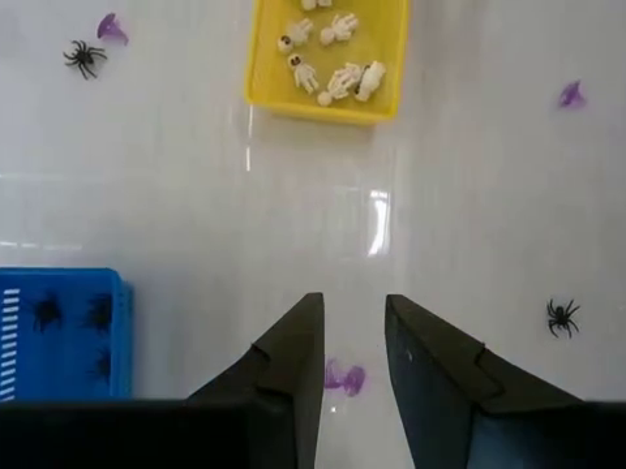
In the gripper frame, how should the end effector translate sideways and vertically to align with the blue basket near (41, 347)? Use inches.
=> 9.2 left, 5.6 down
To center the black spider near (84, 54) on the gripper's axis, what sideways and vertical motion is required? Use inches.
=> 8.3 left, 3.2 up
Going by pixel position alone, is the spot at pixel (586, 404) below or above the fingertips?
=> below
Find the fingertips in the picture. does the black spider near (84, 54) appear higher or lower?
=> higher
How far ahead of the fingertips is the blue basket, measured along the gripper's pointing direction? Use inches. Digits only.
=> 7.5
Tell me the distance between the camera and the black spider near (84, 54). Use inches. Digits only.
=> 13.9
